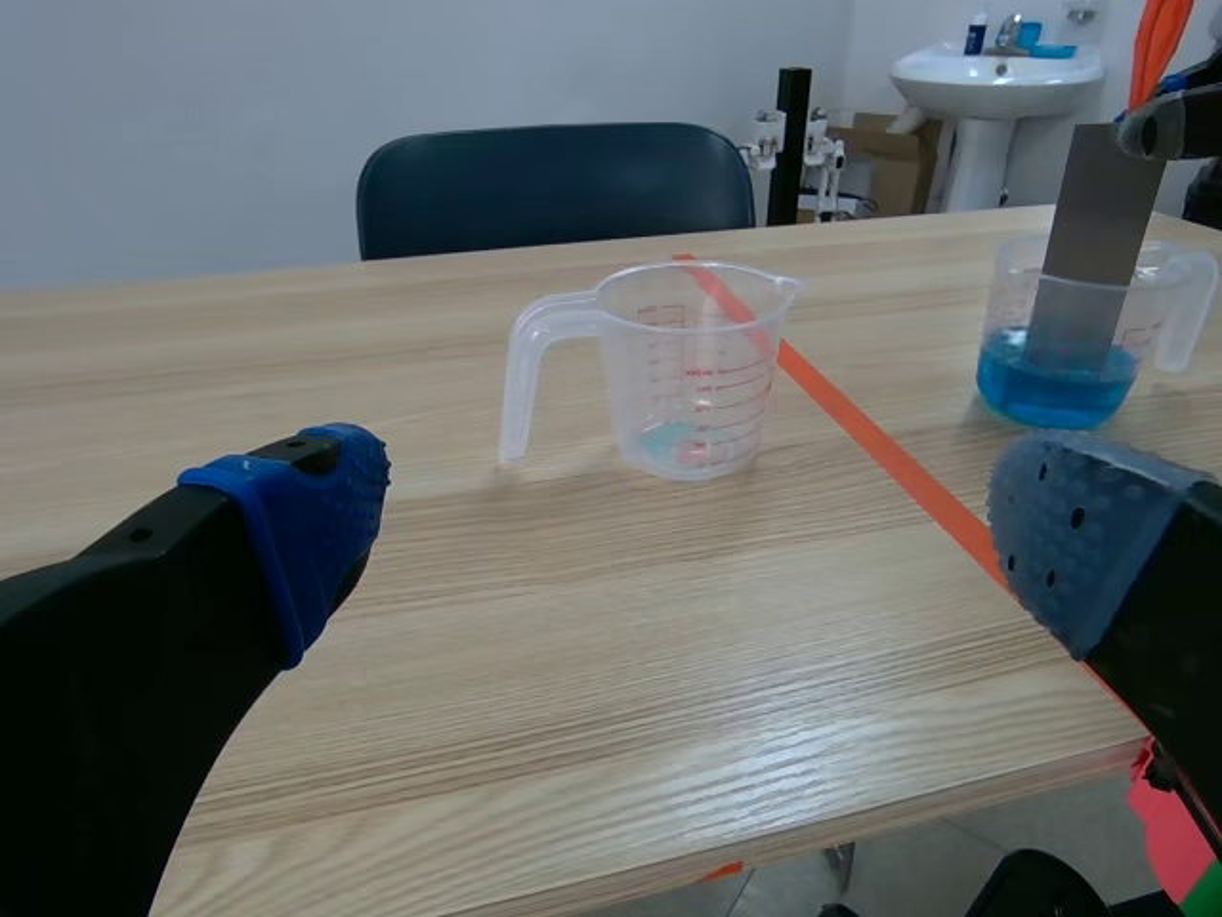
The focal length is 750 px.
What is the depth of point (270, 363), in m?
0.488
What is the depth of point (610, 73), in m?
1.844
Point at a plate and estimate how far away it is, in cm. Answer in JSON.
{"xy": [1096, 239], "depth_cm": 36.8}
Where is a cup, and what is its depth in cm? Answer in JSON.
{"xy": [678, 369], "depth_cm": 32.4}
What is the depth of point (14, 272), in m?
1.507
